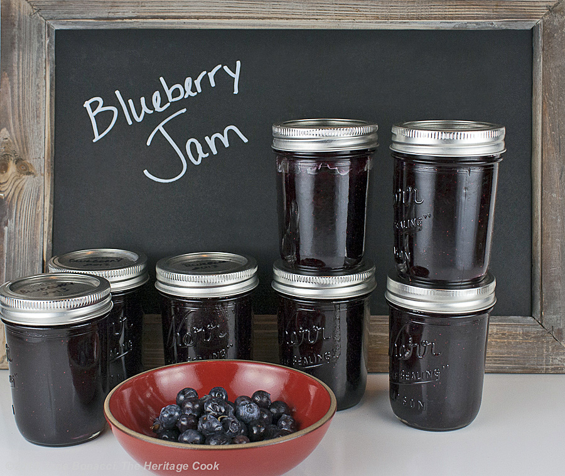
How about the glass mason jar seen at (444, 199), does it exceed 0.14m across?
Answer: No.
Give the depth of the bowl rim seen at (220, 447) relative to the camera. Measure in metres.
Answer: Somewhere near 0.523m.
What would the bowl rim seen at (220, 447) measure tip to tip? Measure in metres.
Answer: Approximately 0.132m.
From the image, estimate how long the silver metal lid seen at (448, 138) really is. Measure in metres.
Answer: Looks like 0.070m.
Measure longest side of the pile of blueberries seen at (223, 418). Measure in metres.
Answer: 0.086m or so.
